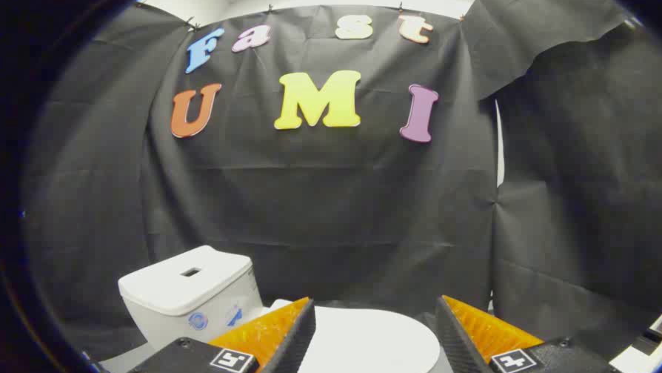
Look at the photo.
Depth of the spot at pixel 480,116 from the viewer in cm?
Answer: 94 cm
Can you estimate how far the tank at 187,294 is from the spot at pixel 385,308 in cm?
Answer: 103 cm
In the actual world, the spot at pixel 410,210 is how far from the spot at pixel 493,185 in cm?
Answer: 42 cm
Which of the tank at 187,294 or the spot at pixel 410,210 is the shorter distance from the camera?
Answer: the tank at 187,294
The spot at pixel 385,308 is less than 69 cm from camera, true? (yes/no)
Answer: no
At what distance from the camera does the spot at pixel 426,176 appear in cm?
Answer: 105 cm
